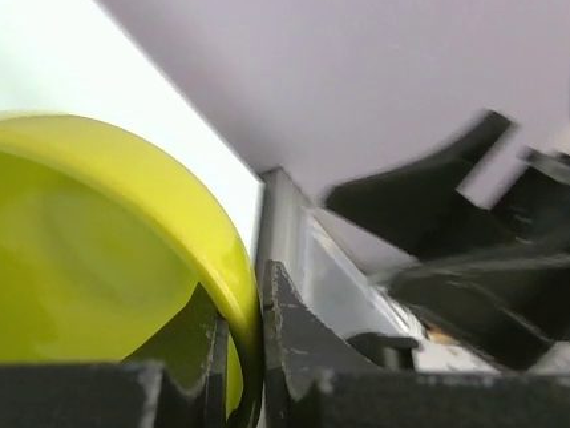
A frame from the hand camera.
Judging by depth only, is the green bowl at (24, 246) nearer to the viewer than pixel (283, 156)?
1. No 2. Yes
2
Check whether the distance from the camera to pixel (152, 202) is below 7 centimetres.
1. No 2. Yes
1
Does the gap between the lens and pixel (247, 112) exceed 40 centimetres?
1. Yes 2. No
1
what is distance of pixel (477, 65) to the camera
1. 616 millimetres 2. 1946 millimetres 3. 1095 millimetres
1
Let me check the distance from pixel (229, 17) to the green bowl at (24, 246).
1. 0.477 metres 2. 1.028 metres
1
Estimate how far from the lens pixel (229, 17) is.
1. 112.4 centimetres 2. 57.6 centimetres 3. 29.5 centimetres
2
